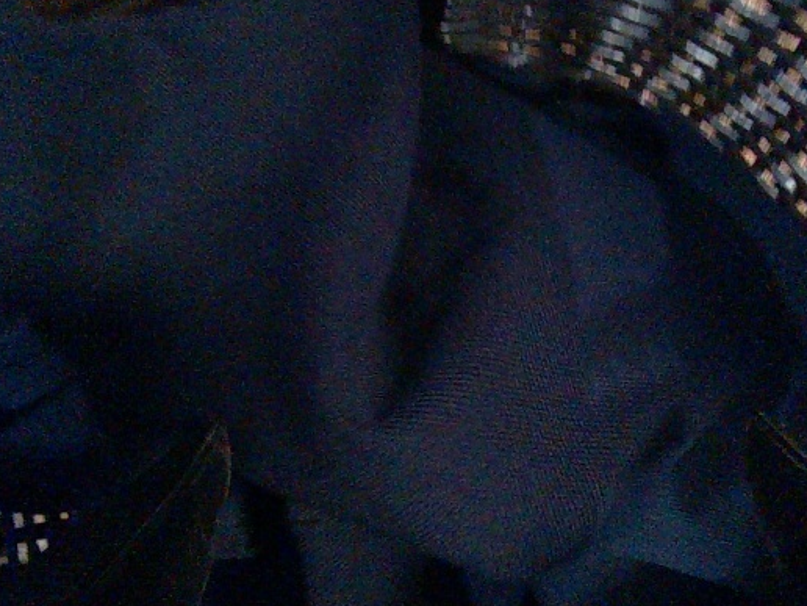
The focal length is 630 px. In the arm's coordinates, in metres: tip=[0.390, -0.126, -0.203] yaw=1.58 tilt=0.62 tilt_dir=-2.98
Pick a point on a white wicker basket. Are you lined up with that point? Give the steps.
White wicker basket: at (732, 52)
Where the gripper would land, going straight down: (469, 428)
Error right in the image: about 0.086 m
Error up in the image: about 0.115 m
Image right, in the arm's axes = (cos(yaw), sin(yaw)) = (cos(1.58), sin(1.58)) = (-0.009, 1.000)
Image up, in the arm's axes = (-sin(yaw), cos(yaw)) = (-1.000, -0.009)
Move = error right * image right + error up * image up = 0.086 * (-0.009, 1.000) + 0.115 * (-1.000, -0.009) = (-0.116, 0.085) m
Target = tip + move = (0.390, -0.126) + (-0.116, 0.085) = (0.274, -0.041) m
Distance to move = sqrt((-0.116)^2 + 0.085^2) = 0.144 m
Lined up (within 0.02 m)? 0.144 >= 0.02, so no
